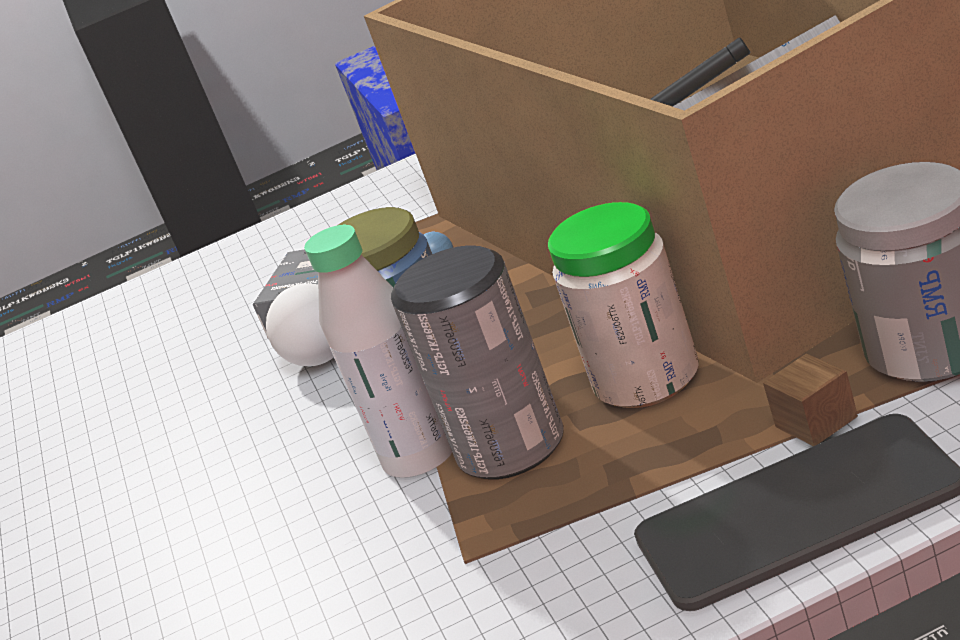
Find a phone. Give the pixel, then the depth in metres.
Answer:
(796, 510), 0.814 metres

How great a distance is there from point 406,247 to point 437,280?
12.8 centimetres

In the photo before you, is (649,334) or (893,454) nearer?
(893,454)

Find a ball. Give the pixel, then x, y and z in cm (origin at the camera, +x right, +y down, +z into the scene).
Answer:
[298, 326], at (-12.1, 0.4, 108.9)

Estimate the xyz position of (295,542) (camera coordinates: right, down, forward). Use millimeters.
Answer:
(-107, 129, 948)

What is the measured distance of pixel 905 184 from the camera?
86.6 centimetres

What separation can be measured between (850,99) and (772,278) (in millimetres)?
108

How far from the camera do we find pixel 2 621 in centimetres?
97.7

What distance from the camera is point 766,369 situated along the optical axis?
36.70 inches

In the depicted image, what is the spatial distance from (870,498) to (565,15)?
22.44 inches

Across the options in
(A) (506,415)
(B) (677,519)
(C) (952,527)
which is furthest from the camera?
(A) (506,415)

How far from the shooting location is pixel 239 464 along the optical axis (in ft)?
3.428

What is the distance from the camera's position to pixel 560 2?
125.1cm

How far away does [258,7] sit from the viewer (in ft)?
12.338

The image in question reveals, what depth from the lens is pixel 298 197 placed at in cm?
373.8

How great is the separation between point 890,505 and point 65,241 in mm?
3241

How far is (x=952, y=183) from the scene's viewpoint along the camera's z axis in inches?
33.51

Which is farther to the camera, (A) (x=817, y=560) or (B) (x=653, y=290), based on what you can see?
(B) (x=653, y=290)

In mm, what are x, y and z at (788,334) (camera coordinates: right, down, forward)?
(176, 8, 932)
